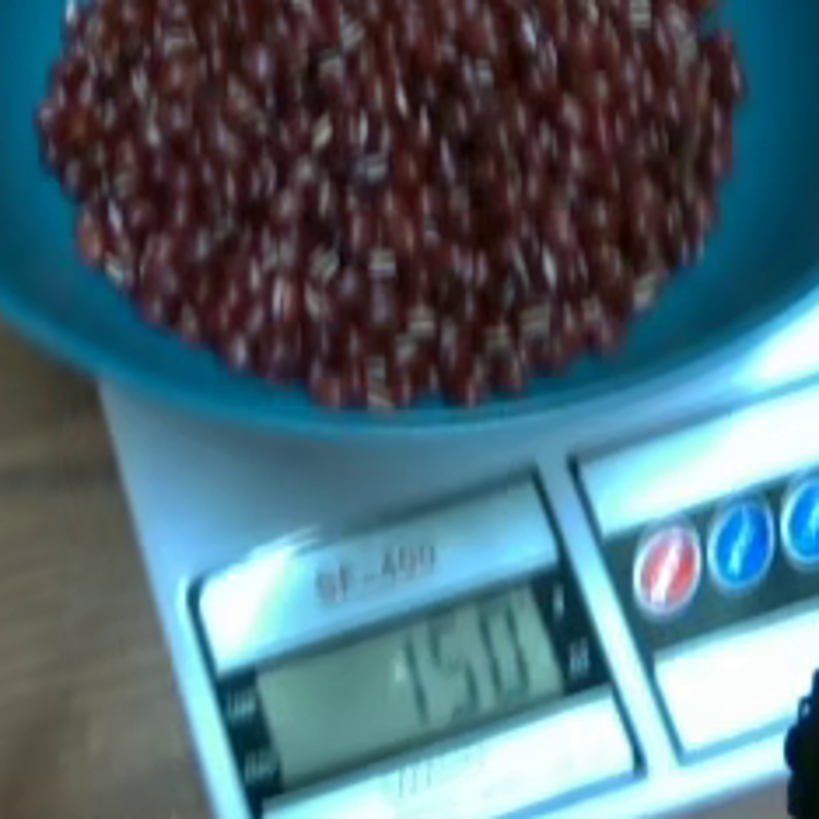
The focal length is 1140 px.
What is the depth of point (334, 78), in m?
0.197
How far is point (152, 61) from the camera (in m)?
0.211
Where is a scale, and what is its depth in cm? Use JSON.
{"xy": [505, 617], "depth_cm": 20.3}
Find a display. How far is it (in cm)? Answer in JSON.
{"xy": [358, 701], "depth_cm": 20.0}
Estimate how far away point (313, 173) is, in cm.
19.3
